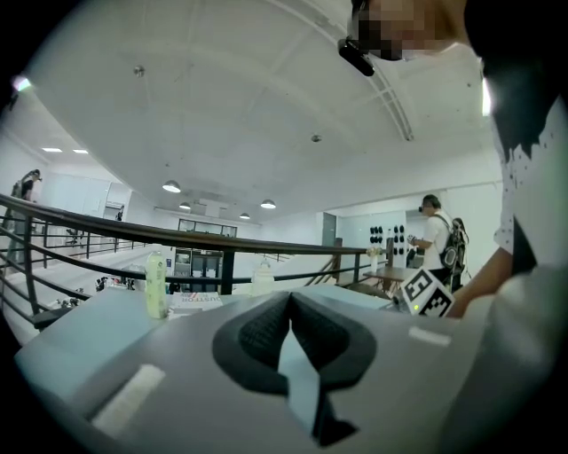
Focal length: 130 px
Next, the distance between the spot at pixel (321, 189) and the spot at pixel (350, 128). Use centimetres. 204.2 centimetres.
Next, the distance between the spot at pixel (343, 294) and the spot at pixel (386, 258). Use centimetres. 241.0 centimetres.
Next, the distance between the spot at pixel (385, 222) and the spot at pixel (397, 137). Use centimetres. 289.1 centimetres.
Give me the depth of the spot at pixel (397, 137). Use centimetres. 232.6 centimetres.
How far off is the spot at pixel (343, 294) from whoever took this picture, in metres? 0.697 metres.
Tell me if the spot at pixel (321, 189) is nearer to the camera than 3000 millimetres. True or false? False.
